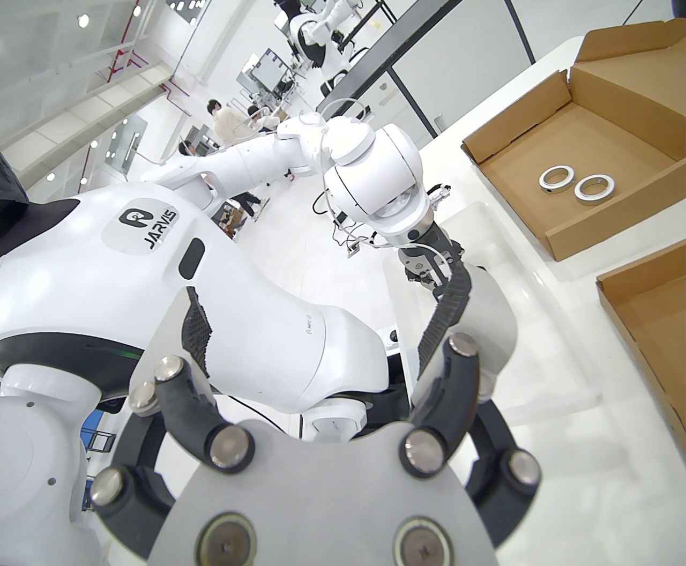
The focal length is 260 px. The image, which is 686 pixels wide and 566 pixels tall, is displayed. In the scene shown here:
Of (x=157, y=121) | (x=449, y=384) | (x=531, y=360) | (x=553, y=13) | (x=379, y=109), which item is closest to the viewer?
(x=449, y=384)

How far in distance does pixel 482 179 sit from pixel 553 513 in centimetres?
55.1

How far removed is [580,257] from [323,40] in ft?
6.142

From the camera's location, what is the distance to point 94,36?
143.94 inches

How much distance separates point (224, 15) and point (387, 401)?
245.85 inches

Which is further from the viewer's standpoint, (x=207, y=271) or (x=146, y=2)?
(x=146, y=2)

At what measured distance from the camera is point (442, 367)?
72 millimetres

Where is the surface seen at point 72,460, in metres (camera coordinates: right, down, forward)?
(-0.265, 0.189, 0.241)

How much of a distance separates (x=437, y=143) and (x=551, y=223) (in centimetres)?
43.7

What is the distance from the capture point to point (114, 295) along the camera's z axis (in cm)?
26.0

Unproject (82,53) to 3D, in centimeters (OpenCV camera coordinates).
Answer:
(-400.2, -357.1, 368.9)

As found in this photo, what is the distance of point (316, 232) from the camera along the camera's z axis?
8.157ft

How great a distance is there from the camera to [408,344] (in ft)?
1.286

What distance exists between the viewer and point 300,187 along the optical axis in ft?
11.487

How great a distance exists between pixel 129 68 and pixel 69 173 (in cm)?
238.1

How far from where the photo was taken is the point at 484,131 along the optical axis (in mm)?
501

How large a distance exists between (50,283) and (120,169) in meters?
6.725

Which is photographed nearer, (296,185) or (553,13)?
(553,13)

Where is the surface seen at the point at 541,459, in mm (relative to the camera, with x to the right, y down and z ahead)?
(245, 215, 278)

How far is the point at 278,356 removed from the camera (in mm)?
414

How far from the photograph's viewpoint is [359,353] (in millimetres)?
506

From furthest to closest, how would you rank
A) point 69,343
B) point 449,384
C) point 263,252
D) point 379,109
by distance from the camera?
1. point 263,252
2. point 379,109
3. point 69,343
4. point 449,384

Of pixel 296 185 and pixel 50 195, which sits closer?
pixel 296 185
